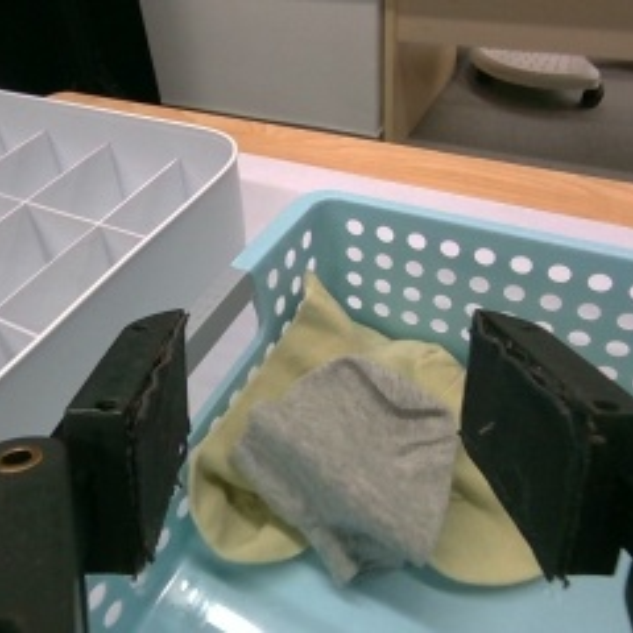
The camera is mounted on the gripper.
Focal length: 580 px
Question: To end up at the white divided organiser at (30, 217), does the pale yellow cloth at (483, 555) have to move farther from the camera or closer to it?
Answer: farther

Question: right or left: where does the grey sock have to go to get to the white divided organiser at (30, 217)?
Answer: left

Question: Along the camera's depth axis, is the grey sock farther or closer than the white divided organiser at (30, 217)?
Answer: closer

